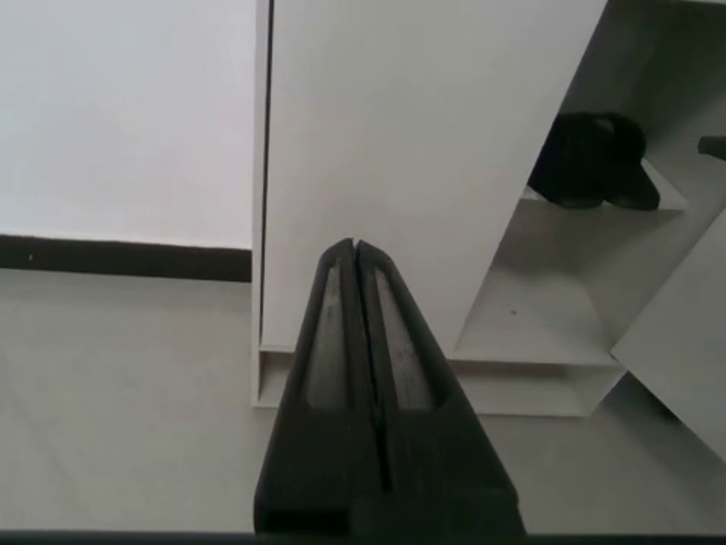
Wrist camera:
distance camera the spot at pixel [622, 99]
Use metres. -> 0.613 m.
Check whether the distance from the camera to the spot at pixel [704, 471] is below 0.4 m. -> No.
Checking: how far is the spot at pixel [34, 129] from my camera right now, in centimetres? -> 56.7 cm.
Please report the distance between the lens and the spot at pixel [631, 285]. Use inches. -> 23.1 in.
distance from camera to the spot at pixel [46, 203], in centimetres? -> 62.4 cm.
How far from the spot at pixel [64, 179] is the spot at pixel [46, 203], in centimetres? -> 4.9 cm.
